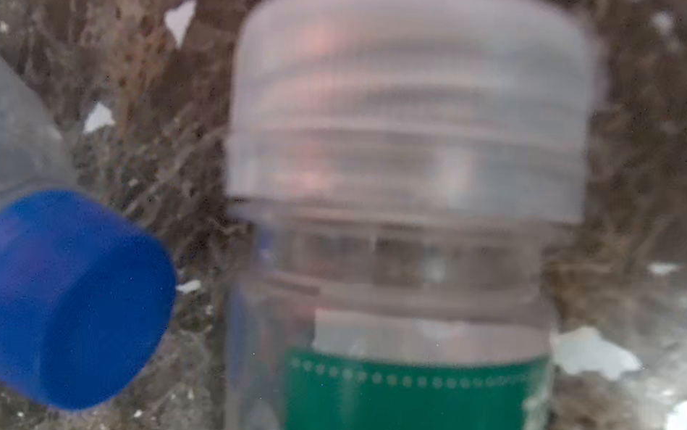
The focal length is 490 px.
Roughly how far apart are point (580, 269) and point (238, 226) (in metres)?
0.067

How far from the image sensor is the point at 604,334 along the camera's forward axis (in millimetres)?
83

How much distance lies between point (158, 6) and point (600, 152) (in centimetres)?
9.0

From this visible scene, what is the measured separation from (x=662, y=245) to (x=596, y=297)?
0.041ft

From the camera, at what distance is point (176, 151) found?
110 millimetres

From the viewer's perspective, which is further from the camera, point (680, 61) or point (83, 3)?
point (83, 3)

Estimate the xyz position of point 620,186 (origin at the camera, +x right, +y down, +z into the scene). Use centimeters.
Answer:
(4.6, -0.4, 8.3)

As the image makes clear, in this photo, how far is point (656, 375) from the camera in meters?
0.080

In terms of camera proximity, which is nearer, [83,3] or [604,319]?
[604,319]

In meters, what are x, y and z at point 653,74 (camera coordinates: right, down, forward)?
(0.049, -0.020, 0.082)

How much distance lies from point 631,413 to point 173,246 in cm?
9.8

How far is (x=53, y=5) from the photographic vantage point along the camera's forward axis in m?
0.118

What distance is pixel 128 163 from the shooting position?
114 millimetres

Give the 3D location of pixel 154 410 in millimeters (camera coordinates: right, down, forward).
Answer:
(-47, 45, 114)

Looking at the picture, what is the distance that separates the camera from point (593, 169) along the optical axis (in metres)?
0.084

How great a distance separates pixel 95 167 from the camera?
11.6 cm

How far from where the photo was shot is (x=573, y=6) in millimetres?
86

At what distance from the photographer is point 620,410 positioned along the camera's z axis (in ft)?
0.269

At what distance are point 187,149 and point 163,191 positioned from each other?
11 millimetres

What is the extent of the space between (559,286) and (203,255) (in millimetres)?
73
